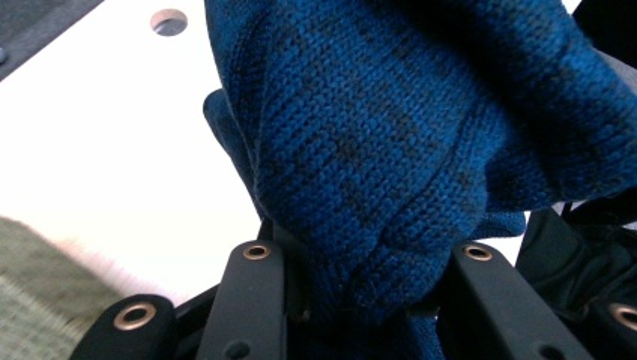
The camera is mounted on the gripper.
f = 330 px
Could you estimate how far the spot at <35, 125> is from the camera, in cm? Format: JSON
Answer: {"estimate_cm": 35.2}
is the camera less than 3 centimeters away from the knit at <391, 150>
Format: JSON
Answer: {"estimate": false}
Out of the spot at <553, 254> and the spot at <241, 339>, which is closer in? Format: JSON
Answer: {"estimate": "spot at <241, 339>"}
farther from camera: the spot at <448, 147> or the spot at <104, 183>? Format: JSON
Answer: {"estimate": "spot at <104, 183>"}
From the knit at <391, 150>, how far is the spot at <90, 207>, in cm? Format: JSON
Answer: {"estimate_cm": 36.2}
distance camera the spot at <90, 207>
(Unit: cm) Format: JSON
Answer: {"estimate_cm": 32.8}
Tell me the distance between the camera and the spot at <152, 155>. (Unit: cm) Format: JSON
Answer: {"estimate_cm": 35.5}
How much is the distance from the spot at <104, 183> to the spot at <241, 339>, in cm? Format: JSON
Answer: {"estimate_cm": 35.7}
